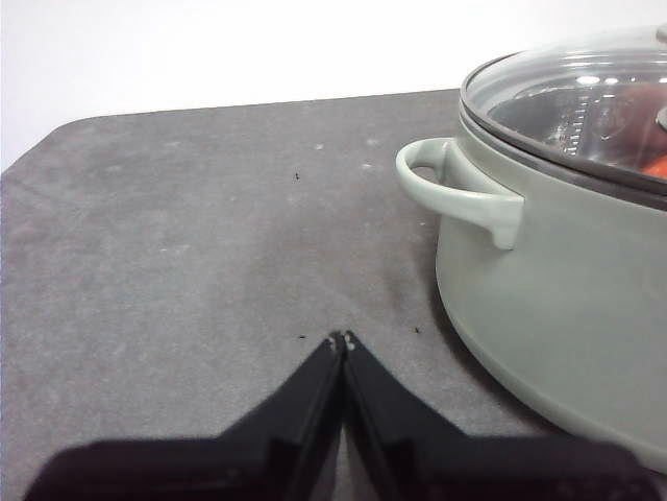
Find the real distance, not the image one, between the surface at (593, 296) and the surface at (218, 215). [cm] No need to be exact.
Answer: roughly 34 centimetres
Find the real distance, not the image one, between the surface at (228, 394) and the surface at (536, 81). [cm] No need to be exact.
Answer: roughly 27 centimetres
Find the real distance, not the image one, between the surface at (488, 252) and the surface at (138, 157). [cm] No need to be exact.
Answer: roughly 50 centimetres
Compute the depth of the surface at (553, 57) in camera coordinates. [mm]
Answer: Maybe 313 millimetres.
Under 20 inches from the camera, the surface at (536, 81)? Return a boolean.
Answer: True
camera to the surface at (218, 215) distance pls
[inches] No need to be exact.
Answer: Estimated at 17 inches.
